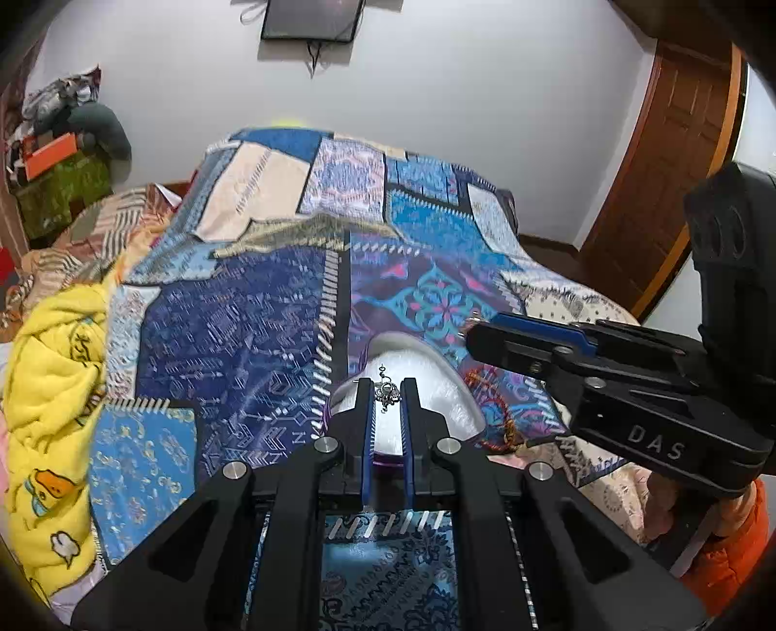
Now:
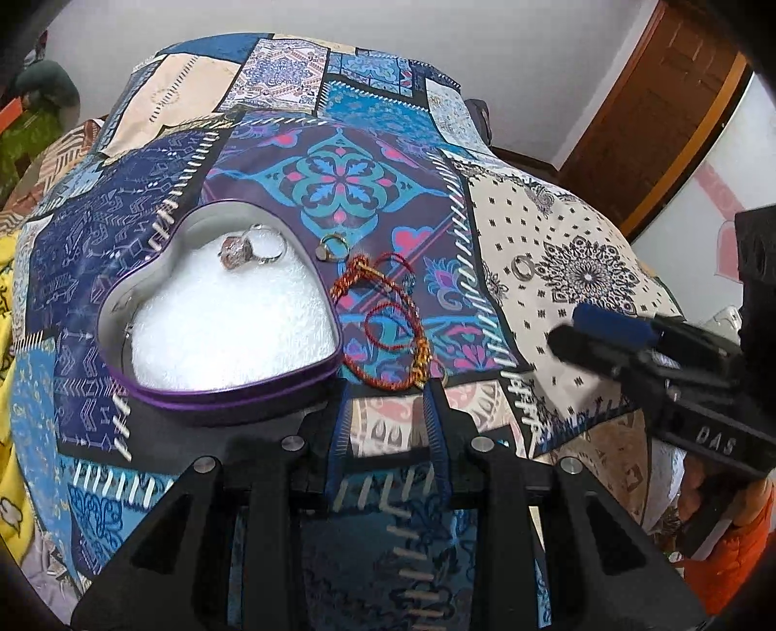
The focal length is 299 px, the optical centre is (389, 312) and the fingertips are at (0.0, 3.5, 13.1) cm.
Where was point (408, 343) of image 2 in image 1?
[501, 423]
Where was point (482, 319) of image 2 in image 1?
[541, 404]
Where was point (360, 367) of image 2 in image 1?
[479, 438]
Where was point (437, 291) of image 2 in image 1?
[512, 388]
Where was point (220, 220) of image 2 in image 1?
[385, 344]
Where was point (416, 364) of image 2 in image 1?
[508, 435]
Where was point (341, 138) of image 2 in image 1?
[437, 271]
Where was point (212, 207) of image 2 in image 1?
[381, 337]
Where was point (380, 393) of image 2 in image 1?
[492, 453]
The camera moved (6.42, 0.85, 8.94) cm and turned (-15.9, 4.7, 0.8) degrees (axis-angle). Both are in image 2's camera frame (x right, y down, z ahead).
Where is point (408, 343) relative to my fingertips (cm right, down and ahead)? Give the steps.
Match in image 1: (501, 423)
Lens distortion: too large to triangulate
Estimated depth ≈ 15.5 cm
Right of the camera = (x - centre x) × depth / focal length = (408 - 389) × 15.5 / 299 = 1.0 cm
Down from the camera = (y - centre y) × depth / focal length = (343 - 312) × 15.5 / 299 = 1.6 cm
From the fingertips = (right, down, depth) - fingertips = (1.0, 1.6, 15.5) - (0.0, 3.5, 13.1) = (1.0, -1.9, 2.4) cm
Is that point where the fingertips would close? no
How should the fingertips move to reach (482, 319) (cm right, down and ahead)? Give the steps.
Match in image 1: (541, 404)
Lens distortion: too large to triangulate
Estimated depth ≈ 18.2 cm
Right of the camera ≈ 5.9 cm
Down from the camera ≈ 0.4 cm
From the fingertips = (right, down, depth) - fingertips = (5.9, 0.4, 18.2) - (0.0, 3.5, 13.1) = (5.9, -3.1, 5.1) cm
Is that point where the fingertips would close? no
